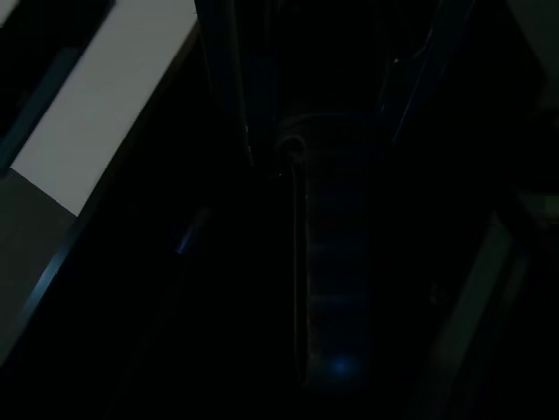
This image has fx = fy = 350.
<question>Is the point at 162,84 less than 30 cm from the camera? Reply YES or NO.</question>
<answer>NO.</answer>
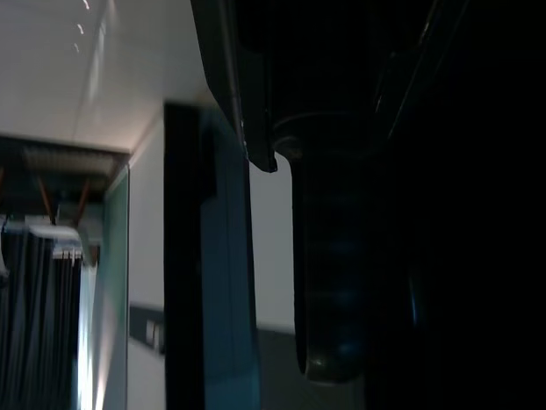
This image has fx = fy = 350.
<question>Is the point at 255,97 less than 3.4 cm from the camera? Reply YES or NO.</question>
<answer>NO.</answer>
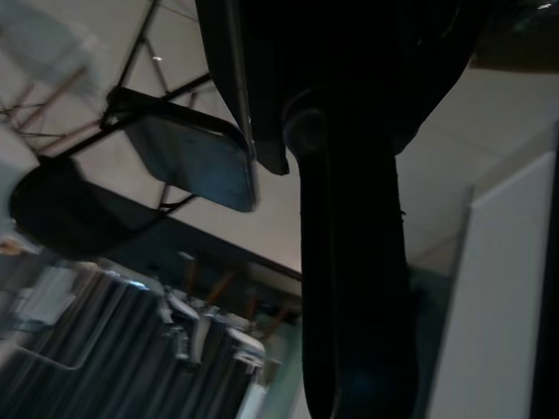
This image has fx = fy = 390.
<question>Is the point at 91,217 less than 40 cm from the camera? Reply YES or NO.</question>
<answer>NO.</answer>
